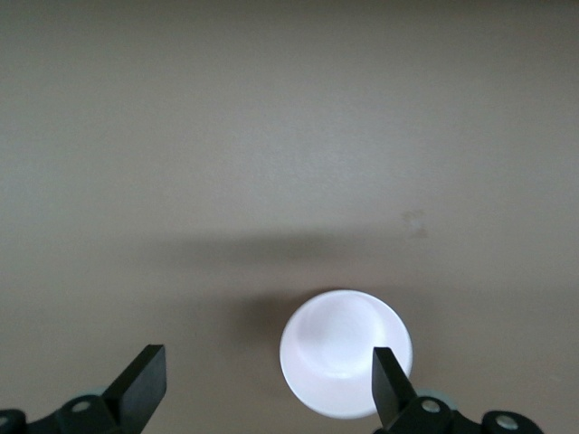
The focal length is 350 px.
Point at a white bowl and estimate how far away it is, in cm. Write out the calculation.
Position in the image: (330, 336)
Opposite edges: (300, 400), (386, 305)
Apparent span = sqrt((386 - 300)**2 + (400 - 305)**2) = 128 px
True span ~ 12.5 cm
Depth = focal length * true span / apparent span = 350 * 12.5 / 128 = 34.2 cm
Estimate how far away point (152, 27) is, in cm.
34.2
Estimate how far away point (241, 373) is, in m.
0.364
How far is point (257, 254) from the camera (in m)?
0.356
